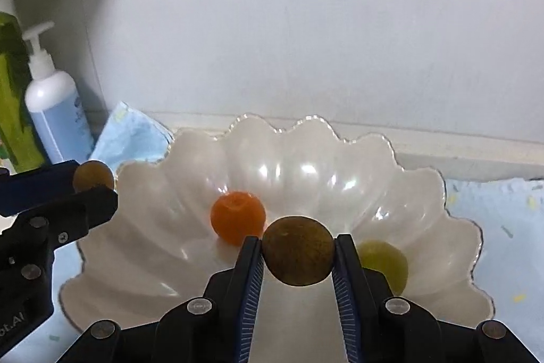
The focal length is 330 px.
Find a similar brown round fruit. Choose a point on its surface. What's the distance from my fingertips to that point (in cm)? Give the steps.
Where the fingertips would meet: at (299, 245), depth ≈ 12.9 cm
Similar brown round fruit: at (296, 244), depth ≈ 10.5 cm
Forward = object depth - fingertip depth = 10.5 - 12.9 = -2.4 cm
Right of the fingertips ≈ -0.1 cm
Down from the fingertips ≈ -0.7 cm
Distance = √(forward² + right² + down²) = √((-2.4)² + (-0.1)² + (-0.7)²) = 2.5 cm
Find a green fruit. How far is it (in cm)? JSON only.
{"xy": [379, 256], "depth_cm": 20.7}
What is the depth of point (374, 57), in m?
0.276
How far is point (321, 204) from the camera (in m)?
0.292
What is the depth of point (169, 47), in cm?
28.4
